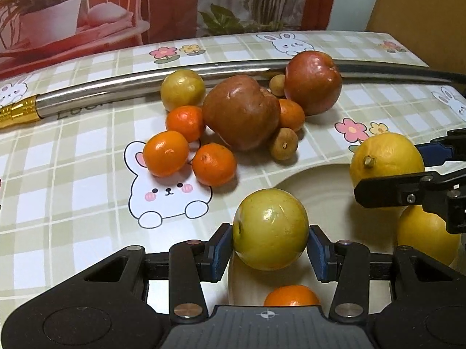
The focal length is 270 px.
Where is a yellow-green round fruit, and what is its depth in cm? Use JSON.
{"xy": [270, 233], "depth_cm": 11.7}
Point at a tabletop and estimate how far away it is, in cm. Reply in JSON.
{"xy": [54, 181], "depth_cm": 19.6}
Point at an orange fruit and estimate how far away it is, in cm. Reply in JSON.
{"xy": [291, 296], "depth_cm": 12.8}
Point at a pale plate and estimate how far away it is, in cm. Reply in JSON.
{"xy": [321, 189], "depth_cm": 21.8}
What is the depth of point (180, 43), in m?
0.38
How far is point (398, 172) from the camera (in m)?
0.15
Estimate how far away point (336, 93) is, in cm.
27.6
